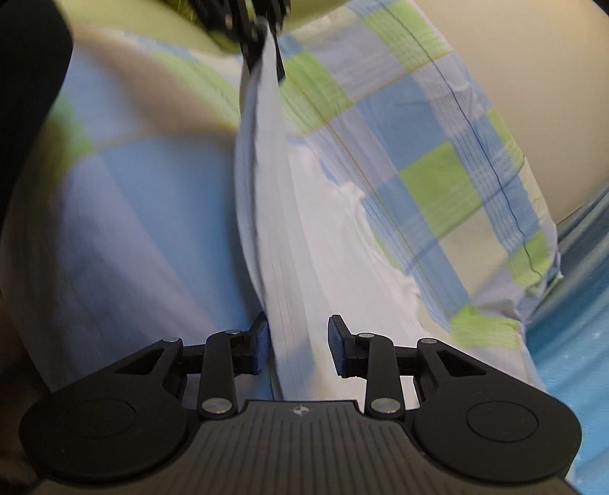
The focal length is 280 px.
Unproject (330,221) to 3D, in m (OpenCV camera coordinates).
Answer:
(0.033, -0.046, 0.347)

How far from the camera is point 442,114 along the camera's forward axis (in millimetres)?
496

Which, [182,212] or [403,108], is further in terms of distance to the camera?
[403,108]

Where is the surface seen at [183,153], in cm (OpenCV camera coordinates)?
(-9.4, -8.2, 19.7)

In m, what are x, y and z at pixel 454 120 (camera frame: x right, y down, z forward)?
(0.326, -0.299, 0.499)

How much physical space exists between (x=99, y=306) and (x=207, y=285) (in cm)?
6.4

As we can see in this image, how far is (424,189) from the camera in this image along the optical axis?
1.818 feet

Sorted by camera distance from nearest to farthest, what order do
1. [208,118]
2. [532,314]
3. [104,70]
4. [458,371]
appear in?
[458,371]
[104,70]
[208,118]
[532,314]

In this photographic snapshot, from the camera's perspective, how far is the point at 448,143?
51.8cm

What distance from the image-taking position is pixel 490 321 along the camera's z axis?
1.806 feet

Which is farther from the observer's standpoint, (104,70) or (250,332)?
(104,70)

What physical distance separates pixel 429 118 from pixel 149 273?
58.8 centimetres

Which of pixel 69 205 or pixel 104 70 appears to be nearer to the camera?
pixel 69 205

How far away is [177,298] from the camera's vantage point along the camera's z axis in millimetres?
140

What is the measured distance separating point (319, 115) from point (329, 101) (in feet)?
0.118

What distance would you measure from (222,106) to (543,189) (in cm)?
108.0

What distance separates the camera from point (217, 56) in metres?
0.467

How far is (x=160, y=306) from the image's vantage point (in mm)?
132

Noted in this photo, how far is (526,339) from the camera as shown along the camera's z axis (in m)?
0.595

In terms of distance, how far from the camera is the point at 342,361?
0.101 meters

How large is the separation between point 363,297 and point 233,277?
16.4cm

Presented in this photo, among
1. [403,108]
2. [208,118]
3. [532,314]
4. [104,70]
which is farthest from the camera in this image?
[532,314]

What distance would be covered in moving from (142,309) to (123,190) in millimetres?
73
